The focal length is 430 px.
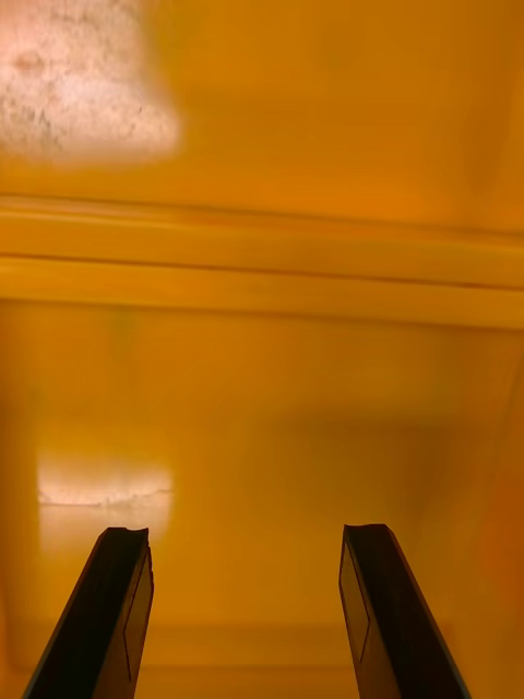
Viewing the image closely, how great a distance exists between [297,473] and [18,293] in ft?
0.583

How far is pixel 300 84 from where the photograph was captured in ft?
0.635

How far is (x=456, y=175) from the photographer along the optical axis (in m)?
0.208

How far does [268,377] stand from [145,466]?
0.290 feet

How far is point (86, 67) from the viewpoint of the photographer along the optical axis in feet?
0.614

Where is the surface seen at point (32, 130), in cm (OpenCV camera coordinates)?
(-10.0, -9.5, 19.3)

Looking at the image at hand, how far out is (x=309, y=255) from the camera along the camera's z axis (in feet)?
0.493

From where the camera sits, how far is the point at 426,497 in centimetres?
26.2

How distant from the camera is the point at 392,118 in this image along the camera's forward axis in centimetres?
19.9

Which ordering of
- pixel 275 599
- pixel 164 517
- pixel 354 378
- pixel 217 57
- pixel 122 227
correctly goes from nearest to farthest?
pixel 122 227 → pixel 217 57 → pixel 354 378 → pixel 164 517 → pixel 275 599

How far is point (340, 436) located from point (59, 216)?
0.599 ft

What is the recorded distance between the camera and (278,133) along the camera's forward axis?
19.9cm

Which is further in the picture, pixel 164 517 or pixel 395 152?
pixel 164 517

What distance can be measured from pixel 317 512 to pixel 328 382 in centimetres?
8.6

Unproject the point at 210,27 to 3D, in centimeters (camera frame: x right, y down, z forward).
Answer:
(-1.8, -13.6, 18.5)

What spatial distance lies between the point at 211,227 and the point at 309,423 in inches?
5.40

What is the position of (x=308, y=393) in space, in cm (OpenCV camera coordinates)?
(3.1, 3.0, 23.8)

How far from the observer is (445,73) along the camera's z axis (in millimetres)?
195

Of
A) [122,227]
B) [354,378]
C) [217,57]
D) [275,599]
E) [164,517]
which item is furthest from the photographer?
[275,599]

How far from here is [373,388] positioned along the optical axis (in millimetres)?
238

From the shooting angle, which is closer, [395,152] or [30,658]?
[395,152]

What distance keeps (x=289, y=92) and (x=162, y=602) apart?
30.6 cm

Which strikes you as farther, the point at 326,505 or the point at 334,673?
the point at 334,673
